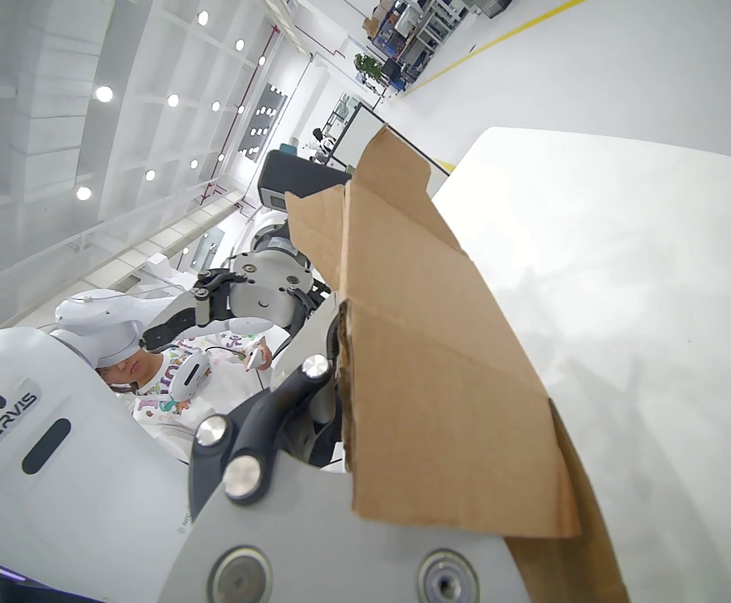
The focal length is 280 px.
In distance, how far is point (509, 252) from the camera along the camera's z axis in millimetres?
351

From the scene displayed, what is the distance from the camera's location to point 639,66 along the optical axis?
955mm

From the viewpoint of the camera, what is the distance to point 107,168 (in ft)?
12.446

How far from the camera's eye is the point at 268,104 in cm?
543.4

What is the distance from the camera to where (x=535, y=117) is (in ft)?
4.527

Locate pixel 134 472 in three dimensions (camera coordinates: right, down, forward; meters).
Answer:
(-0.329, 0.272, 0.346)

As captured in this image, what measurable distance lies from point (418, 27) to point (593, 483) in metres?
5.077

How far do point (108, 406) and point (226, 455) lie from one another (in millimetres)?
474

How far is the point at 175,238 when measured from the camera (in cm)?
526.8

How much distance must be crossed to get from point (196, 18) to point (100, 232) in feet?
11.654

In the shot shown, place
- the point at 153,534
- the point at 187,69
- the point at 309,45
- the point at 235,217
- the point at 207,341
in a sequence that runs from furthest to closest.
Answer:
the point at 235,217, the point at 309,45, the point at 187,69, the point at 207,341, the point at 153,534

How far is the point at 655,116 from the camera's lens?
82.7 cm

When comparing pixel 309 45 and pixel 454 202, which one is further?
pixel 309 45

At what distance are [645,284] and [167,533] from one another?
63.0 centimetres

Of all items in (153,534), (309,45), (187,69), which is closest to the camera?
(153,534)

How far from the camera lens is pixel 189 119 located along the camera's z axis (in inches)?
185.33

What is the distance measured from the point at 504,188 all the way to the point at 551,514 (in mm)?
437

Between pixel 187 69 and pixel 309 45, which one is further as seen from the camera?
pixel 309 45

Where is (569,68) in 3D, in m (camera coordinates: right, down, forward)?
(1.052, -1.100, 1.316)

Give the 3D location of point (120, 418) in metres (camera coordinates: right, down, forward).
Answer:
(-0.364, 0.203, 0.368)

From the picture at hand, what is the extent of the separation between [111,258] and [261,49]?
15.868 ft

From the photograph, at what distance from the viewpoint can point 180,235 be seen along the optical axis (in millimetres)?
5329

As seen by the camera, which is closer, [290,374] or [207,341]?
[290,374]
